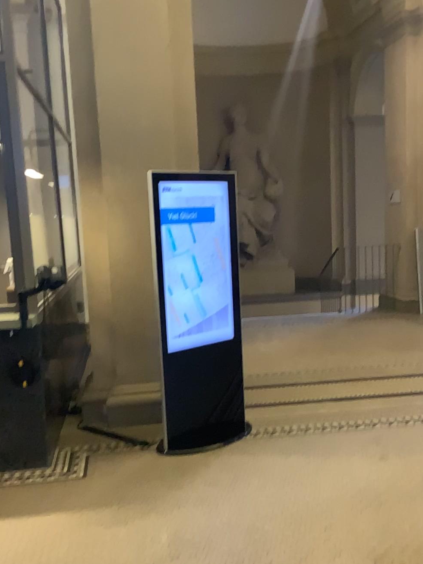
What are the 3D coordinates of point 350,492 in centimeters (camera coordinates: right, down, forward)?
(75, 114, 365)

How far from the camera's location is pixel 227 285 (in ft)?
16.1

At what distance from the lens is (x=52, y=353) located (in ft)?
14.3

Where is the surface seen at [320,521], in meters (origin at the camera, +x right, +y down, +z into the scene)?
(0.54, 1.18, 3.33)

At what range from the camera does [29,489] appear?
3953 mm

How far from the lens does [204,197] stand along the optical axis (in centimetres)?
469

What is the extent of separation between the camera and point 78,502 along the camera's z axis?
3739mm

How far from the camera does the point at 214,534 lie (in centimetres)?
325

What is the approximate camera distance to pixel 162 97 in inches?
198

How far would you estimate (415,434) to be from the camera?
4537 millimetres

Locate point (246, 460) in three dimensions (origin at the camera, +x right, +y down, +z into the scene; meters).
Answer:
(0.22, 1.11, 4.24)

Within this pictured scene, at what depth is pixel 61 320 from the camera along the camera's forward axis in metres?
4.35
